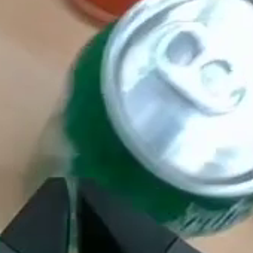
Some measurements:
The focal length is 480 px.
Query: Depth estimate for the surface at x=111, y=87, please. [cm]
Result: about 11.3 cm
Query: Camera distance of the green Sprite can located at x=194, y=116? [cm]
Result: about 11.8 cm
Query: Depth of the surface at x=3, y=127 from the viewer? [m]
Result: about 0.230 m
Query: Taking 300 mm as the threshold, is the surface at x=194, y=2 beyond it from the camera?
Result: no
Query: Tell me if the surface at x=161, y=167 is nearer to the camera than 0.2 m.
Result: yes
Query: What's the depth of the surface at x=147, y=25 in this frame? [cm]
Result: about 12.3 cm
